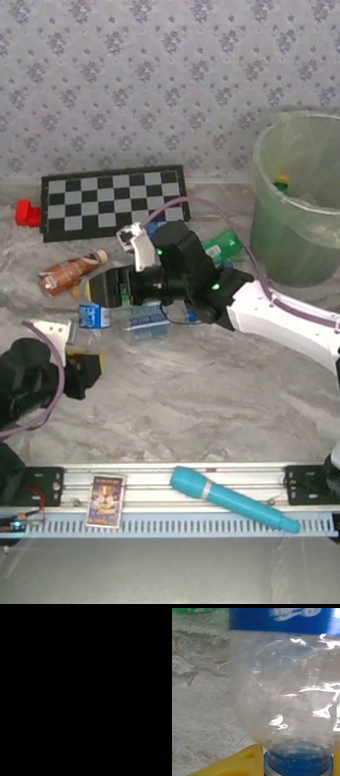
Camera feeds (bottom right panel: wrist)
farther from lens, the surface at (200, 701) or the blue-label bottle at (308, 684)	The surface at (200, 701).
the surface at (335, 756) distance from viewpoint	8cm.
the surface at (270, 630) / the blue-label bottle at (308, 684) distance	2cm.
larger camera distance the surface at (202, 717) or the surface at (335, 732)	The surface at (202, 717).
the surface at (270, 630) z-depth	6cm.
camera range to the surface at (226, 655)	26cm.
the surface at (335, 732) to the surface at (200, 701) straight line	19cm.
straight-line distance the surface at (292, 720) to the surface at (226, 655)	20cm.
